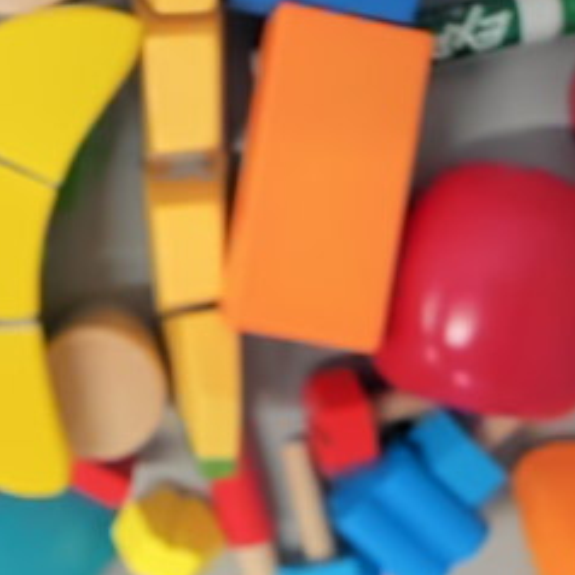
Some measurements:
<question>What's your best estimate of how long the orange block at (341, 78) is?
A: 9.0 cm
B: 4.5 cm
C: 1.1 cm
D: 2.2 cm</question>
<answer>A: 9.0 cm</answer>
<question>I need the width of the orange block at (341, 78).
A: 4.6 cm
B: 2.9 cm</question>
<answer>A: 4.6 cm</answer>
